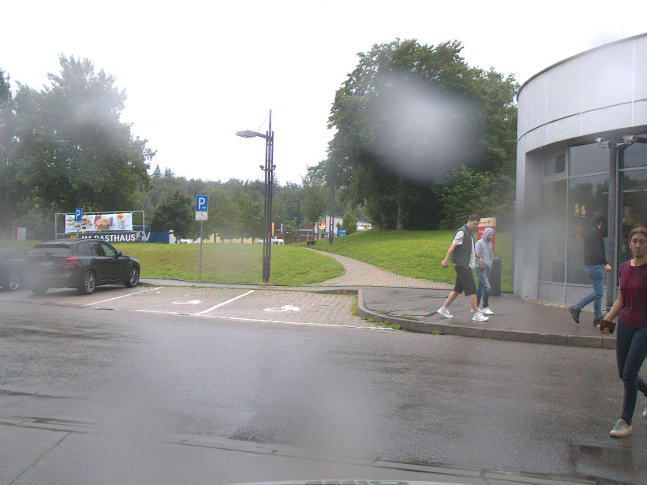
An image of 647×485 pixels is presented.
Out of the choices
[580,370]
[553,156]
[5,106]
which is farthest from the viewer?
[5,106]

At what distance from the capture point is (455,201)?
41.1 meters

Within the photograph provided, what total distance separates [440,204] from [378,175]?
5703 mm

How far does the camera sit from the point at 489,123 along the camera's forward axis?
1742 inches

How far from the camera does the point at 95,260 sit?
806 inches

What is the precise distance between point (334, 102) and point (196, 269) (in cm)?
1969

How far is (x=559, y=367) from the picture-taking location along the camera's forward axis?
8291 millimetres

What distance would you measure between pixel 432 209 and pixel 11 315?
38.7 m

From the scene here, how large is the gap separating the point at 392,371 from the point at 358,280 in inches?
592

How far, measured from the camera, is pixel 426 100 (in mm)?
41736

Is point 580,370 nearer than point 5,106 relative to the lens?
Yes

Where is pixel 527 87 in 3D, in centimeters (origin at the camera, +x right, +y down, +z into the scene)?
(534, -386, 1705)

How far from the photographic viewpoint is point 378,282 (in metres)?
21.4

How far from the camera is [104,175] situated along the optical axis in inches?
2003

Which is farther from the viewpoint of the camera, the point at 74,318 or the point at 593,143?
the point at 593,143

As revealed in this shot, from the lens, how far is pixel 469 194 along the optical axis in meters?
40.6

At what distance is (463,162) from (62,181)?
33.4 metres

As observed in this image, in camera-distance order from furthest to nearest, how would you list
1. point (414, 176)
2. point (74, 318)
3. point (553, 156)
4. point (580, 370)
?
point (414, 176) > point (553, 156) > point (74, 318) > point (580, 370)

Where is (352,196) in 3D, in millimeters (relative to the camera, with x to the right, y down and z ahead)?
(2478, -3777, 55636)

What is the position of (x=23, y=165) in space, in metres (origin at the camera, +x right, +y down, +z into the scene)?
(-22.89, -5.58, 49.79)

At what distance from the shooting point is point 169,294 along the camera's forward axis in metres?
20.1

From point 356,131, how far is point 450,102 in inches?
334

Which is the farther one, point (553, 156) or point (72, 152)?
point (72, 152)
